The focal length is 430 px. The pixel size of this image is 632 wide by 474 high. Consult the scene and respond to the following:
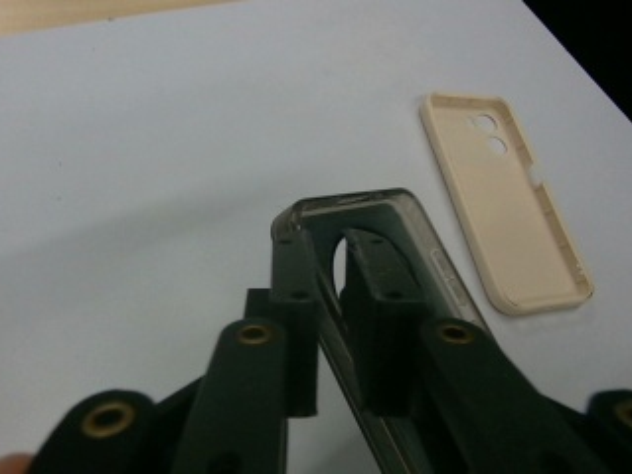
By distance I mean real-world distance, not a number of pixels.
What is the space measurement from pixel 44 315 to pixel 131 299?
0.04m

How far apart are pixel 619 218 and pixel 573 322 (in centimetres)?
11.6

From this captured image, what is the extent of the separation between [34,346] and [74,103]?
0.446 ft

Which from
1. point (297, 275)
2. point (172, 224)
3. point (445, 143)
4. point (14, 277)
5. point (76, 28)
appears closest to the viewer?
point (297, 275)

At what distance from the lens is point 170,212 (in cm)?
22.7

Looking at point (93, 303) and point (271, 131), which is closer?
point (93, 303)

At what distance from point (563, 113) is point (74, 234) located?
0.40 m

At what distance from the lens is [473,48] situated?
38.7cm

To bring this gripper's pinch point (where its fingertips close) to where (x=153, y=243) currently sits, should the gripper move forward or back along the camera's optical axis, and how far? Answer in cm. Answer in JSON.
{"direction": "forward", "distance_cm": 10.2}

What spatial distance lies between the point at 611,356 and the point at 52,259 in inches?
13.39

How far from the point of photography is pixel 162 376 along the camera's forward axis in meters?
0.19

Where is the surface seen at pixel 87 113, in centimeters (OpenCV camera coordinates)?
(-12.9, -7.0, 23.4)

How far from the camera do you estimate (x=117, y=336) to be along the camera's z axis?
192 mm

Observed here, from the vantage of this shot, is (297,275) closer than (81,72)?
Yes

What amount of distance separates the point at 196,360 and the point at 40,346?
68 mm

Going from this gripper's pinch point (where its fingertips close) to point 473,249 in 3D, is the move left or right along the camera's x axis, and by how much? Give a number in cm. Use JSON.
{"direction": "right", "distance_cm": 9.9}

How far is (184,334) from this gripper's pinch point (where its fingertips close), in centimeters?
11.8

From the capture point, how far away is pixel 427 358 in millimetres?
70

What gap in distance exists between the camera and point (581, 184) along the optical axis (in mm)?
354

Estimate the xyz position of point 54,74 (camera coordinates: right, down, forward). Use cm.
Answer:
(-15.1, -9.4, 23.7)

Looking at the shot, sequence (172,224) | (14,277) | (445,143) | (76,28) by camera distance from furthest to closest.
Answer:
(445,143)
(76,28)
(172,224)
(14,277)

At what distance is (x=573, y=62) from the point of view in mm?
433

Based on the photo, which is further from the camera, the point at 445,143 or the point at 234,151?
the point at 445,143

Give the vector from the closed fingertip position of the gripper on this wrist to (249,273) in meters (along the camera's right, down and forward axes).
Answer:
(-0.039, 0.012, 0.114)

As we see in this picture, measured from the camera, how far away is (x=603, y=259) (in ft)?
1.07

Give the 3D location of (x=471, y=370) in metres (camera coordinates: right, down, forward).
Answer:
(0.023, 0.020, 0.065)

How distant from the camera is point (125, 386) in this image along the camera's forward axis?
0.18 meters
